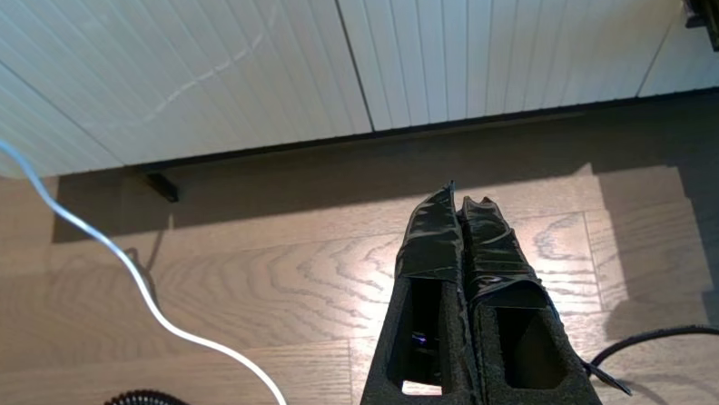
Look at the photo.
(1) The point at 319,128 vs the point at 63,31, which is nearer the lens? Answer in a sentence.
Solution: Checking the point at 319,128 against the point at 63,31, the one with less depth is the point at 63,31.
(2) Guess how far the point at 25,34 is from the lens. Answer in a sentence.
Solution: In camera coordinates, the point at 25,34 has a depth of 20.1 in.
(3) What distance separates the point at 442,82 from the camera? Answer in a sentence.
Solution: The distance from the camera to the point at 442,82 comes out to 24.0 in.
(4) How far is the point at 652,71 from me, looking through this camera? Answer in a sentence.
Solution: The z-distance from the camera to the point at 652,71 is 24.0 in.
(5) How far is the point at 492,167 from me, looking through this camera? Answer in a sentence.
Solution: From where the picture was taken, the point at 492,167 is about 30.9 in away.
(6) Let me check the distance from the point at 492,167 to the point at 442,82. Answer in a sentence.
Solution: Going straight from the point at 492,167 to the point at 442,82 covers 8.4 in.
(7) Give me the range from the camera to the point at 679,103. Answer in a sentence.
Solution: Seen from the camera, the point at 679,103 lies at a depth of 30.4 in.
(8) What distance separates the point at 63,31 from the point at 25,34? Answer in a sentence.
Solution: The actual distance between the point at 63,31 and the point at 25,34 is close to 1.2 in.
